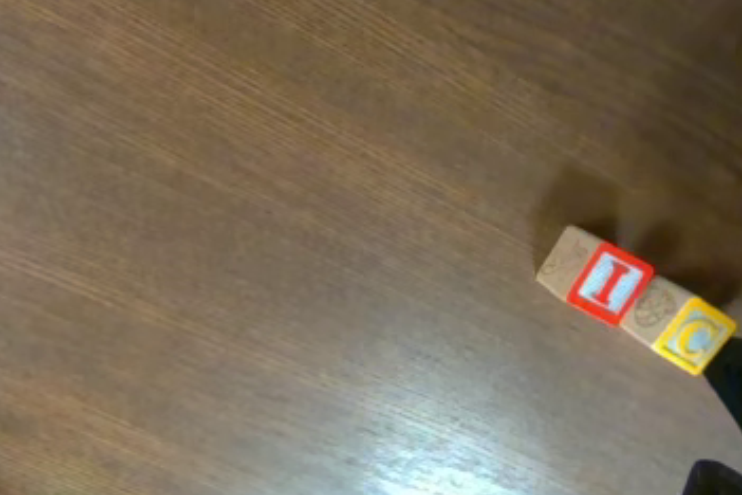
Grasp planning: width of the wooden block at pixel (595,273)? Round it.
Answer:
4 centimeters
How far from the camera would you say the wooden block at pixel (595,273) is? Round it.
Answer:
29 centimeters
